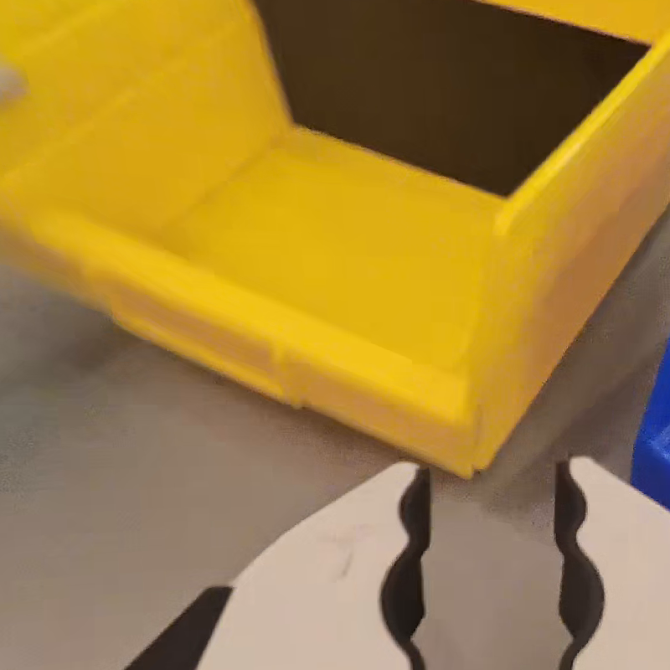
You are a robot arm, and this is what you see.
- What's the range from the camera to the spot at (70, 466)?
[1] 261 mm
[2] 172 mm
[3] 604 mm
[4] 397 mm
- 1
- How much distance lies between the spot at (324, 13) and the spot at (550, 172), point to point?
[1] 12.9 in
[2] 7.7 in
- 2
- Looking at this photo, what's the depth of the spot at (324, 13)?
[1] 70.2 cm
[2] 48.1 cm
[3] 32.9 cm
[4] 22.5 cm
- 3
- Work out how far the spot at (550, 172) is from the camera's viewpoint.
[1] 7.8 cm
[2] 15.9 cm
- 2
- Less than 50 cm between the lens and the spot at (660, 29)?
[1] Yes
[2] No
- 1
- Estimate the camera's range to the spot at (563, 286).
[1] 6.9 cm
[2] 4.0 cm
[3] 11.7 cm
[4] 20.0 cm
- 4
